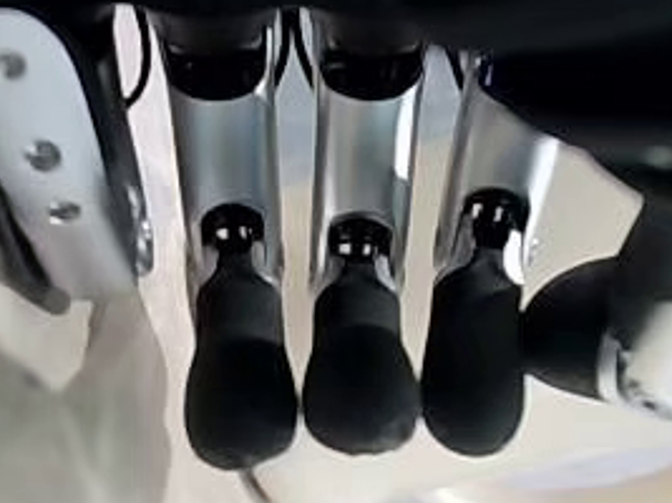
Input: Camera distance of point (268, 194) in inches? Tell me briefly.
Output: 5.0 inches or so.
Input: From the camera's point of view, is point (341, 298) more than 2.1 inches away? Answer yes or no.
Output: yes
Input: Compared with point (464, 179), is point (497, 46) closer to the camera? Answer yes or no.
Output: yes
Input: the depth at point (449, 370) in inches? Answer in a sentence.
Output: Its depth is about 4.4 inches.
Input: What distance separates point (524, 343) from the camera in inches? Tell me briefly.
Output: Estimated at 4.5 inches.
